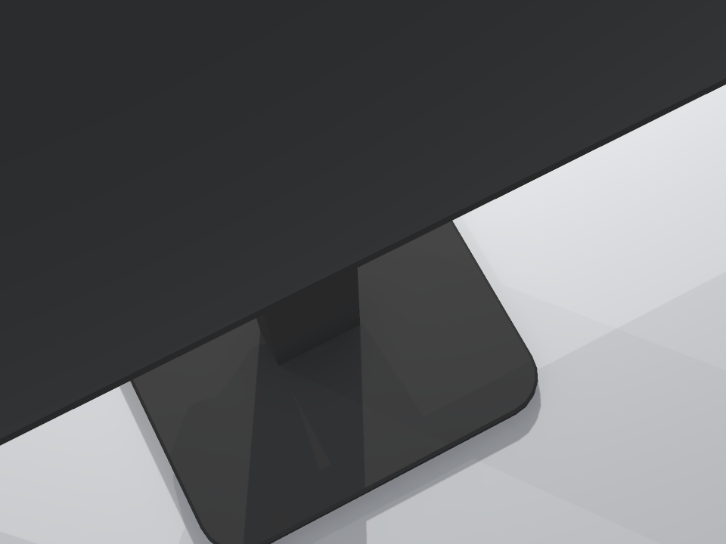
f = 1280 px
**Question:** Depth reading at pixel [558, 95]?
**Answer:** 57 cm, roughly.

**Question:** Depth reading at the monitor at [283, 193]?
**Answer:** 51 cm, roughly.

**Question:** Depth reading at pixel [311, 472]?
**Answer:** 74 cm, roughly.

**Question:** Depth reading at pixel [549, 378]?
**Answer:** 77 cm, roughly.

